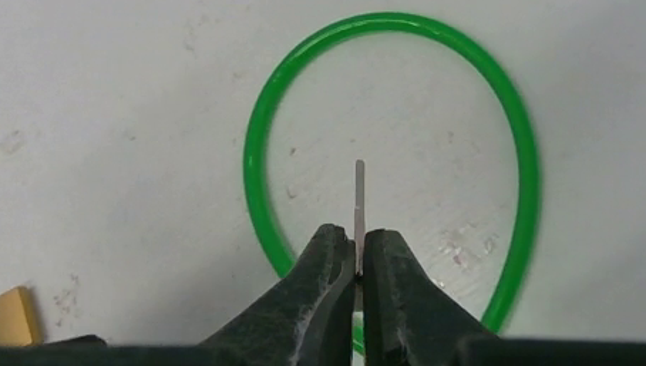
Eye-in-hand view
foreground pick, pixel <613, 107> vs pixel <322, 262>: pixel <322, 262>
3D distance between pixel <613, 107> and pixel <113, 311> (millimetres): 357
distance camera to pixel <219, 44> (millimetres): 453
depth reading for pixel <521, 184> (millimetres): 346
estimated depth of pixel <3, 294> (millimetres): 470
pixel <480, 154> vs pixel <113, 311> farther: pixel <113, 311>
